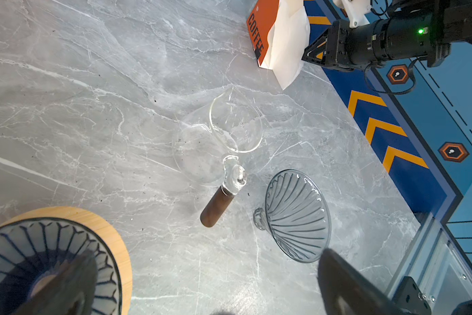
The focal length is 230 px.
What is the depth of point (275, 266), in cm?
35.3
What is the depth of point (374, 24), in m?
0.344
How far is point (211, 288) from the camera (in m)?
0.304
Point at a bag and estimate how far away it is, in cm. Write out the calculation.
Pixel: (277, 22)
Endpoints: (249, 33), (308, 22)
Span in the image = √((308 − 249)² + (33 − 22)²) = 60 px
True span ≈ 12.6 cm
Distance from the camera = focal length × true span ÷ span in the image = 230 × 12.6 ÷ 60 = 48.3 cm
